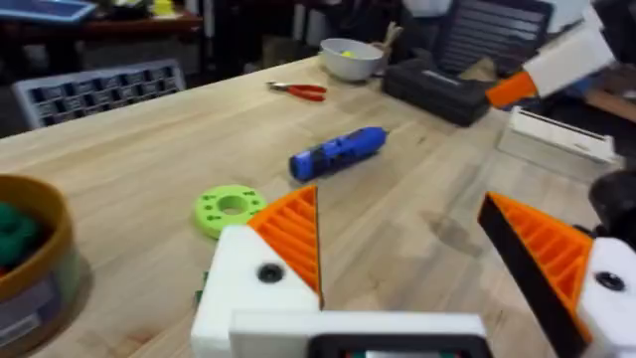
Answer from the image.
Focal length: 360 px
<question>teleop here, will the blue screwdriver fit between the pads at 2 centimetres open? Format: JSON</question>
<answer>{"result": false}</answer>
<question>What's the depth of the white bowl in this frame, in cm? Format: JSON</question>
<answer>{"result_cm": 83.6}</answer>
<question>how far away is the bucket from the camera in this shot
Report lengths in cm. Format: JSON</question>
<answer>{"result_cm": 26.3}</answer>
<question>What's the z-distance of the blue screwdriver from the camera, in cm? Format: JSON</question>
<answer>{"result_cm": 55.8}</answer>
